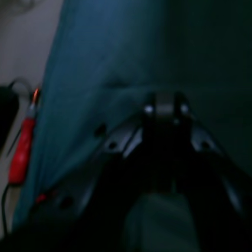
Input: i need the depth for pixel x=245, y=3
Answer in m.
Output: About 0.267 m from the camera.
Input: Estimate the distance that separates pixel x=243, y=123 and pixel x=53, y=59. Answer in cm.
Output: Estimated: 27.2 cm.
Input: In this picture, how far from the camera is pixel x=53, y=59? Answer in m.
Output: Maybe 0.356 m.
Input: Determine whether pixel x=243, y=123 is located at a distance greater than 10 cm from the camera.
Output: yes
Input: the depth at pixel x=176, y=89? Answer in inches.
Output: That's 10.5 in.
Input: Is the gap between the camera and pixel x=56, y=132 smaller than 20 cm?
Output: no
